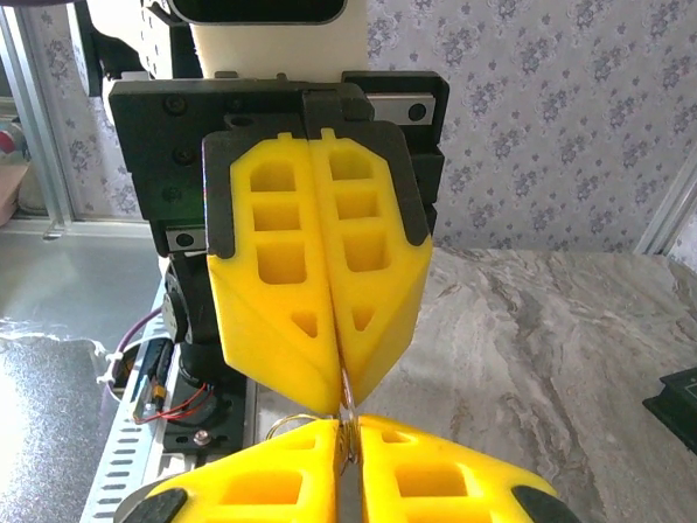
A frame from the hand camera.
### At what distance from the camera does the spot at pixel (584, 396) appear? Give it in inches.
20.2 in

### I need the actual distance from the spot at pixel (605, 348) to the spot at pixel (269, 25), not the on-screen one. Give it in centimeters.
60.6 cm

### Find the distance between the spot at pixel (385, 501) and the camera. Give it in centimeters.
6.1 cm

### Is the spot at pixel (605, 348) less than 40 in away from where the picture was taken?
Yes

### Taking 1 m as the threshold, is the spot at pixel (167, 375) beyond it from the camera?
No

